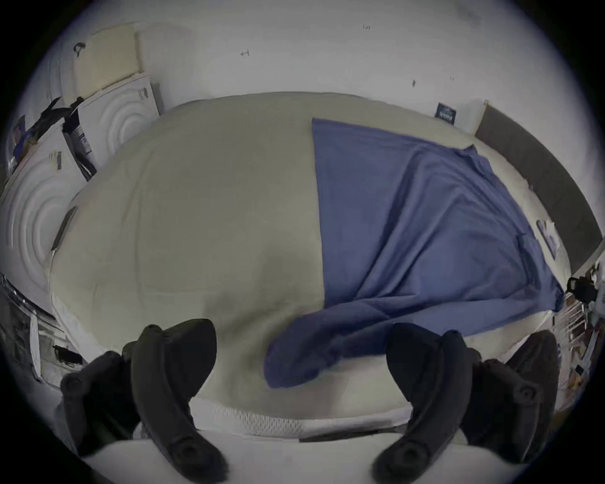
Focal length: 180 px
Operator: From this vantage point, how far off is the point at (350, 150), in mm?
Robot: 274 mm.
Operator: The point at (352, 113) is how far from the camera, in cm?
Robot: 45.3 cm.
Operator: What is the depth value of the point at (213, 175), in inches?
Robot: 9.3 in.
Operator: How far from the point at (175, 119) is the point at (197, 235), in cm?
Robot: 75.2 cm.
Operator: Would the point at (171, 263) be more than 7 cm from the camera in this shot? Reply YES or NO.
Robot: YES.
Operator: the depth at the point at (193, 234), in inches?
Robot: 7.0 in.
